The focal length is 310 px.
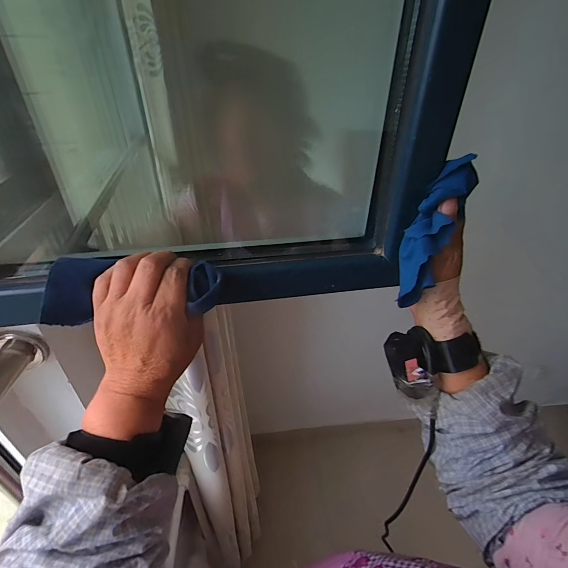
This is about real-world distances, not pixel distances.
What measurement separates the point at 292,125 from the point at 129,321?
24.16 inches

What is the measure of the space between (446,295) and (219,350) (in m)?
0.454

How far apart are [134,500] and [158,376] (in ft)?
0.292

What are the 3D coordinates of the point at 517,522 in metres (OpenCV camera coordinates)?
(0.209, 0.214, 0.280)

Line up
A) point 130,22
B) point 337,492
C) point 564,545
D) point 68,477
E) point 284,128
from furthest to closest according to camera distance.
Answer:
point 130,22, point 337,492, point 284,128, point 564,545, point 68,477

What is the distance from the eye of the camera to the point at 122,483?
0.728 feet

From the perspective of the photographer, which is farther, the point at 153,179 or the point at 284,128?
the point at 153,179

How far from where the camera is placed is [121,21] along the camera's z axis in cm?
149.7

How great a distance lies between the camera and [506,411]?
28.6cm

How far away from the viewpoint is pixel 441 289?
0.316 meters

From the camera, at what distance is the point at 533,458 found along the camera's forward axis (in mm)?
297

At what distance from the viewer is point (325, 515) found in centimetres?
132.8

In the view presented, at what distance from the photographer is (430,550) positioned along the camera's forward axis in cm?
102.9

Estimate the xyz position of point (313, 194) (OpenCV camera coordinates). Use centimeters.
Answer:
(7.0, -21.0, 73.4)

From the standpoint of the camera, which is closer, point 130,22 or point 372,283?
point 372,283

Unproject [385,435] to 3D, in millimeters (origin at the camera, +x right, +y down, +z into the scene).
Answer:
(395, 590, 1217)

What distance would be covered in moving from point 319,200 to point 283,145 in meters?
0.153

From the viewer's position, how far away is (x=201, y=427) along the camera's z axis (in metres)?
0.656

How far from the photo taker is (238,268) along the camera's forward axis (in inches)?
13.08

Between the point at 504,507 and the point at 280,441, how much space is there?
1.298 m

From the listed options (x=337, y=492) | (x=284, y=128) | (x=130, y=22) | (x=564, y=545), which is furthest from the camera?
(x=130, y=22)

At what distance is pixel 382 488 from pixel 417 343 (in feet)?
3.931
